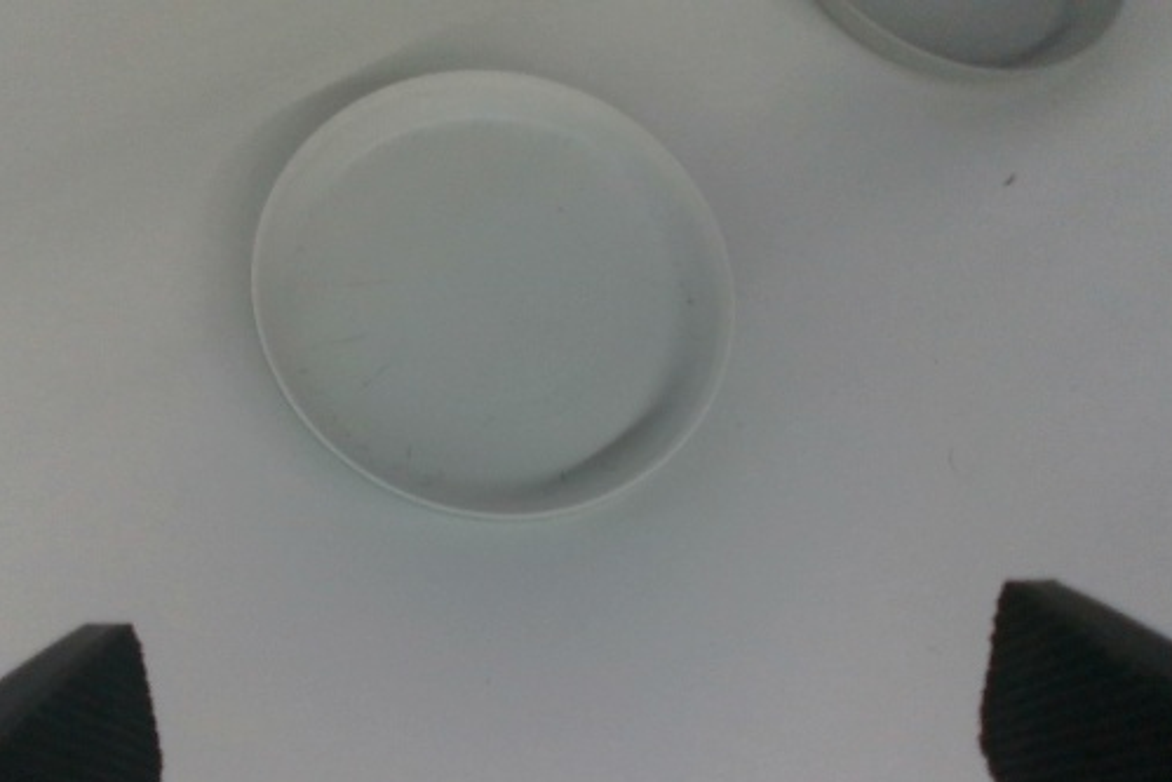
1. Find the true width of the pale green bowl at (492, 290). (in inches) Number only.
7
